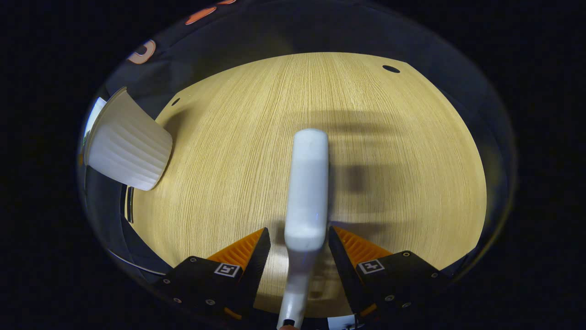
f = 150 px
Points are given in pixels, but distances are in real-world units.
spatial distance point [274, 277] to point [206, 138] ... 10 in
camera-to-point [322, 103] distance ... 8 in
measured depth of point [275, 62] ... 11 in
point [289, 62] to point [395, 139] dist ... 13 in
viewer distance to point [274, 277] ... 5 in
